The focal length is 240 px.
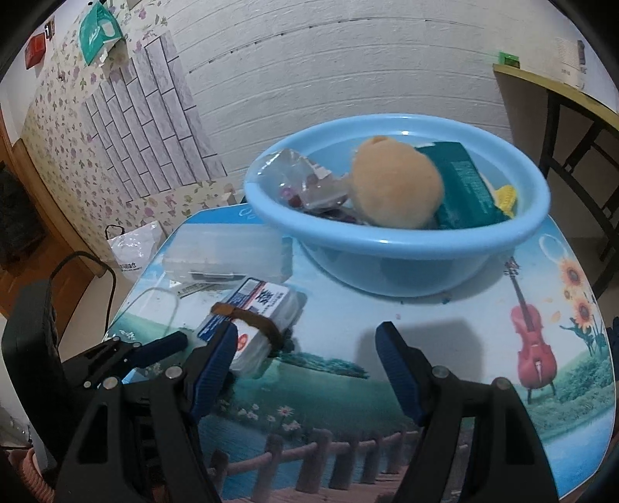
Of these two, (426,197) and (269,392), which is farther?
(269,392)

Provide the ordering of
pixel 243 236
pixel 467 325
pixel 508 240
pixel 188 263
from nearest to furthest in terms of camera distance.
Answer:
pixel 508 240, pixel 467 325, pixel 188 263, pixel 243 236

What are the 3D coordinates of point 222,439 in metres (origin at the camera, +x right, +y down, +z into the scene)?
(-0.061, 0.127, 0.126)

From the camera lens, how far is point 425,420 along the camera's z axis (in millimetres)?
57

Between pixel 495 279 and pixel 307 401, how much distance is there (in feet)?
0.615

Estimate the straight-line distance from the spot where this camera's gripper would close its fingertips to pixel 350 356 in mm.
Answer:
50

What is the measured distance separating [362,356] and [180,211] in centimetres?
101.4

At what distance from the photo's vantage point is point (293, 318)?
0.611ft

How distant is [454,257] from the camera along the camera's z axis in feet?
0.279

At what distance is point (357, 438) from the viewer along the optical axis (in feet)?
0.373

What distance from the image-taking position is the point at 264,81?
1.667 feet

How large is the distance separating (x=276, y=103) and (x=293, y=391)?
2.222ft

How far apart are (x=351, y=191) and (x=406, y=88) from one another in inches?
23.72

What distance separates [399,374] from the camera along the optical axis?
8.1 centimetres

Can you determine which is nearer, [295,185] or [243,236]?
[295,185]

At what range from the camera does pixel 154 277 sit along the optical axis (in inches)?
11.13

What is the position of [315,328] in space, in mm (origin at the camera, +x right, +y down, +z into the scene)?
(6, 52, 180)

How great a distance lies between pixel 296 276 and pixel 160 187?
92.7 centimetres

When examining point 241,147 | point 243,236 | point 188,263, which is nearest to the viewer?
point 188,263

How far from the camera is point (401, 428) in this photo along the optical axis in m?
0.111

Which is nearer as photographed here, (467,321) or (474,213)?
(474,213)

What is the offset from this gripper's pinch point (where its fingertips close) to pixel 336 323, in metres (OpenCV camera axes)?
(0.021, 0.011, 0.049)

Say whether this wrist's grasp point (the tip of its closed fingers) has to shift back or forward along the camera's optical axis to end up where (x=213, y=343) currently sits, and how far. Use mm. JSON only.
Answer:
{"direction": "back", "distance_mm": 39}

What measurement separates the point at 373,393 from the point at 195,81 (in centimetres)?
82.3

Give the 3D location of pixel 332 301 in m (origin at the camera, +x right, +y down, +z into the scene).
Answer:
(0.021, 0.033, 0.193)

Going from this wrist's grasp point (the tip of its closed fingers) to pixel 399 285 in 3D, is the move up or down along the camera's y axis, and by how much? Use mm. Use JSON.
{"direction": "up", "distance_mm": 20}

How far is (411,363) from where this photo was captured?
0.256ft
